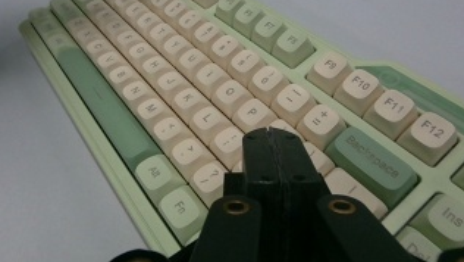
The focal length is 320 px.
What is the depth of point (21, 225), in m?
0.177
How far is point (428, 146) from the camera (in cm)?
13.2
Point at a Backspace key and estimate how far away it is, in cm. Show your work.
Position in the image: (373, 162)
Edge pixels: (338, 134), (405, 193)
Size in pixels = √((405 - 338)² + (193 - 134)²) = 89 px
Real size ≈ 3.6 cm
Distance = focal length · real size / size in pixels = 320 · 3.6 / 89 = 12.9 cm
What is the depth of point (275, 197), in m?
0.075
